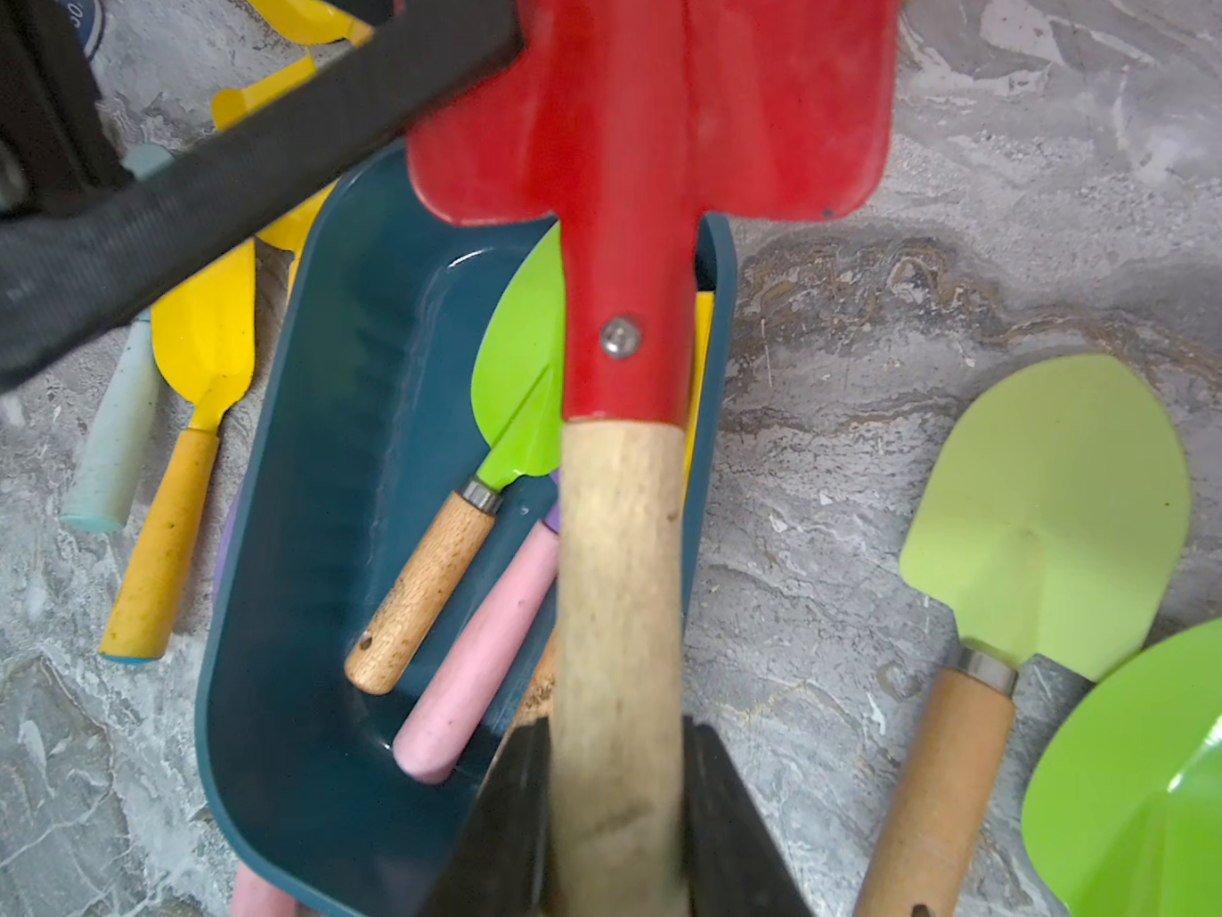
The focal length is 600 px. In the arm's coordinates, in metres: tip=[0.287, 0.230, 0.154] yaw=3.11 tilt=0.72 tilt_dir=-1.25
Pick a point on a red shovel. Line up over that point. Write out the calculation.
Red shovel: pixel (629, 332)
Where the gripper would land: (620, 756)
Offset right in the image: about 0.007 m
Offset up in the image: about 0.058 m
Image right, in the arm's axes = (cos(yaw), sin(yaw)) = (cos(3.11), sin(3.11)) = (-1.000, 0.032)
Image up, in the arm's axes = (-sin(yaw), cos(yaw)) = (-0.032, -1.000)
Move = offset right * image right + offset up * image up = 0.007 * (-1.000, 0.032) + 0.058 * (-0.032, -1.000) = (-0.009, -0.058) m
Goal = tip + move = (0.287, 0.230) + (-0.009, -0.058) = (0.278, 0.172) m
Length of the move = sqrt((-0.009)^2 + (-0.058)^2) = 0.059 m
Lined up already (within 0.02 m)? 0.059 >= 0.02, so no
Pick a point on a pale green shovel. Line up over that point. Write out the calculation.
Pale green shovel: pixel (1046, 518)
Where the gripper would land: (620, 756)
Offset right in the image: about 0.110 m
Offset up in the image: about 0.040 m
Image right, in the arm's axes = (cos(yaw), sin(yaw)) = (cos(3.11), sin(3.11)) = (-1.000, 0.032)
Image up, in the arm's axes = (-sin(yaw), cos(yaw)) = (-0.032, -1.000)
Move = offset right * image right + offset up * image up = 0.110 * (-1.000, 0.032) + 0.040 * (-0.032, -1.000) = (-0.111, -0.036) m
Goal = tip + move = (0.287, 0.230) + (-0.111, -0.036) = (0.176, 0.194) m
Length of the move = sqrt((-0.111)^2 + (-0.036)^2) = 0.117 m
Lined up already (within 0.02 m)? 0.117 >= 0.02, so no
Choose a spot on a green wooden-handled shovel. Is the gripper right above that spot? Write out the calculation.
Green wooden-handled shovel: pixel (510, 408)
Where the gripper would land: (620, 756)
Offset right in the image: about -0.088 m
Offset up in the image: about 0.084 m
Image right, in the arm's axes = (cos(yaw), sin(yaw)) = (cos(3.11), sin(3.11)) = (-1.000, 0.032)
Image up, in the arm's axes = (-sin(yaw), cos(yaw)) = (-0.032, -1.000)
Move = offset right * image right + offset up * image up = -0.088 * (-1.000, 0.032) + 0.084 * (-0.032, -1.000) = (0.085, -0.087) m
Goal = tip + move = (0.287, 0.230) + (0.085, -0.087) = (0.372, 0.143) m
Length of the move = sqrt(0.085^2 + (-0.087)^2) = 0.122 m
Lined up (within 0.02 m)? 0.122 >= 0.02, so no
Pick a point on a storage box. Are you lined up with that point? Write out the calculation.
Storage box: pixel (316, 490)
Where the gripper would land: (620, 756)
Offset right in the image: about -0.158 m
Offset up in the image: about 0.050 m
Image right, in the arm's axes = (cos(yaw), sin(yaw)) = (cos(3.11), sin(3.11)) = (-1.000, 0.032)
Image up, in the arm's axes = (-sin(yaw), cos(yaw)) = (-0.032, -1.000)
Move = offset right * image right + offset up * image up = -0.158 * (-1.000, 0.032) + 0.050 * (-0.032, -1.000) = (0.156, -0.055) m
Goal = tip + move = (0.287, 0.230) + (0.156, -0.055) = (0.443, 0.175) m
Length of the move = sqrt(0.156^2 + (-0.055)^2) = 0.165 m
Lined up (within 0.02 m)? 0.165 >= 0.02, so no
